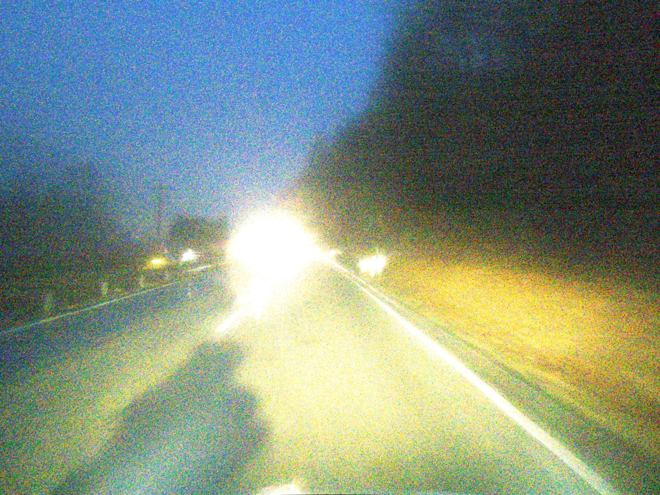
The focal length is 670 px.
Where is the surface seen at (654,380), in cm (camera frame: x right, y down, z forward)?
(317, 124, 651)

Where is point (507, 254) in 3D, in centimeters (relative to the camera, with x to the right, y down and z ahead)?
(453, 17, 1695)

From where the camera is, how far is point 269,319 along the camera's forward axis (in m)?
13.6

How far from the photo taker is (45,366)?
8.36 metres

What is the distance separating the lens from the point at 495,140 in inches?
958

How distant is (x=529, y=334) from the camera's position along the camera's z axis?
10.3 metres

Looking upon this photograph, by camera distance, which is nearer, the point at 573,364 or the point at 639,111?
the point at 573,364

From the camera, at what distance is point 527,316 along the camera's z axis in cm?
1142

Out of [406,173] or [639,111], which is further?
[406,173]

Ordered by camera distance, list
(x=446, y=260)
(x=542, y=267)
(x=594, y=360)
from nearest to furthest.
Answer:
1. (x=594, y=360)
2. (x=542, y=267)
3. (x=446, y=260)

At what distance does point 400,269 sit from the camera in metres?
28.5

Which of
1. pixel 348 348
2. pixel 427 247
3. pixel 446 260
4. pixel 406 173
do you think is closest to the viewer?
pixel 348 348

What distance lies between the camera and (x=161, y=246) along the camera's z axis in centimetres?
5271

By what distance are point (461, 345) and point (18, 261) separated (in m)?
47.8

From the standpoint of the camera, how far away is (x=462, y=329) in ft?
38.3

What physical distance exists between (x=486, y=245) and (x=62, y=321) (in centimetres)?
1232

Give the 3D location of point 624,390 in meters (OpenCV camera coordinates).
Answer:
(2.91, 1.35, 6.57)

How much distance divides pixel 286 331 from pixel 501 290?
4.96 meters

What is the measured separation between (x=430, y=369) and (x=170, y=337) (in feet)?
15.9

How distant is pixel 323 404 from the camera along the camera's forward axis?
6.59 meters

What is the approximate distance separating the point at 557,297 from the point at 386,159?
1345 inches

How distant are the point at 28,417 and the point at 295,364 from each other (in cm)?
353

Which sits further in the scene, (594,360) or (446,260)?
(446,260)
